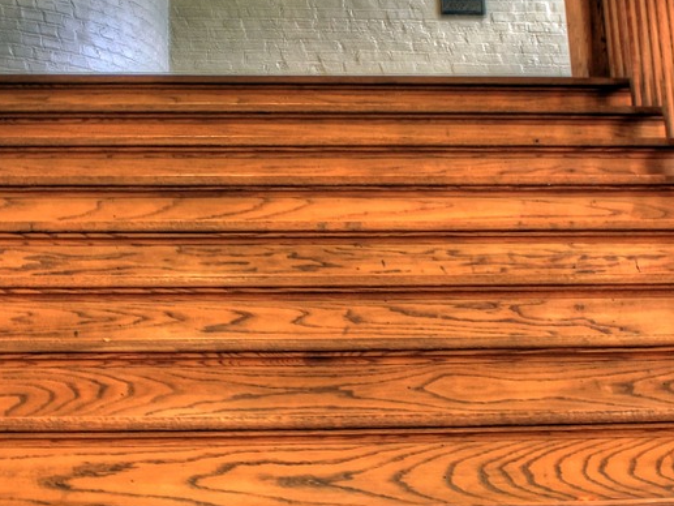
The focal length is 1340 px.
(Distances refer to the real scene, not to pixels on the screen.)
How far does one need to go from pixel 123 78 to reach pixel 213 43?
2806 mm

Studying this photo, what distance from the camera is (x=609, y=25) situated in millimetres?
3665

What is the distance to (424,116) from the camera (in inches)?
131

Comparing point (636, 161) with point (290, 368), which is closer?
point (290, 368)

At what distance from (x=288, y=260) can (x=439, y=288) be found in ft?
0.99

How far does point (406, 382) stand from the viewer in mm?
2290

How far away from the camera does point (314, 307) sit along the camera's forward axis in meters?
2.49

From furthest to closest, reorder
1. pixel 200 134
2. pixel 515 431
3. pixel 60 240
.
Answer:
pixel 200 134 > pixel 60 240 > pixel 515 431

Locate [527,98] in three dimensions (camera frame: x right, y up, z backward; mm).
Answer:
(486, 399, -3498)

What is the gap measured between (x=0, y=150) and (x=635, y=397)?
1.50 m

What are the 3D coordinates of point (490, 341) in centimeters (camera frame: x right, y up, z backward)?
(26, -15, -233)

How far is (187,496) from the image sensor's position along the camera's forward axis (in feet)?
6.66

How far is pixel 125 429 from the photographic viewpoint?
204 centimetres

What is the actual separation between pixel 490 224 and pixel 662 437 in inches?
26.6

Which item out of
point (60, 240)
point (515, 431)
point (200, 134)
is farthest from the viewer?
point (200, 134)

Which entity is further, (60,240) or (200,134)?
(200,134)

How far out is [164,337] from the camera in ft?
7.96

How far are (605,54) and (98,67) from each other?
227 centimetres

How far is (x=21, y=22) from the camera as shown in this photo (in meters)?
5.02

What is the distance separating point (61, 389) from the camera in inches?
86.2

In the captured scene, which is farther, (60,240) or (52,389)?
(60,240)

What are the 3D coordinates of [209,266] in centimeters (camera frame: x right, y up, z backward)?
(-25, -3, -260)

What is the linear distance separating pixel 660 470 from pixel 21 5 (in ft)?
11.7
